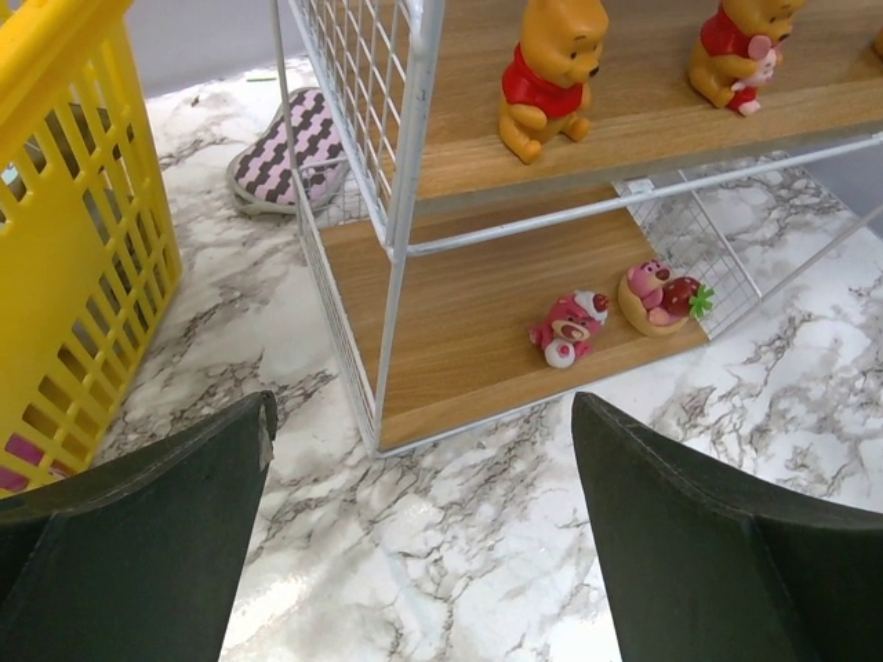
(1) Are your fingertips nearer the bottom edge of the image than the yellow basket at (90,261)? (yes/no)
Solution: Yes.
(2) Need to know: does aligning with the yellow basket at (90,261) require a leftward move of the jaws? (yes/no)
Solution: Yes.
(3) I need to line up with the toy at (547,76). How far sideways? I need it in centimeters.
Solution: 3.7 centimeters to the right.
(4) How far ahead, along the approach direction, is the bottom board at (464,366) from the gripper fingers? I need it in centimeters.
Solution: 16.4 centimeters.
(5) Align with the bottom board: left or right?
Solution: Right.
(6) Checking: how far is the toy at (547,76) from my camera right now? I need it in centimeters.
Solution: 16.1 centimeters.
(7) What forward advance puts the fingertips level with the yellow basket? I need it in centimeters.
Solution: 12.4 centimeters.
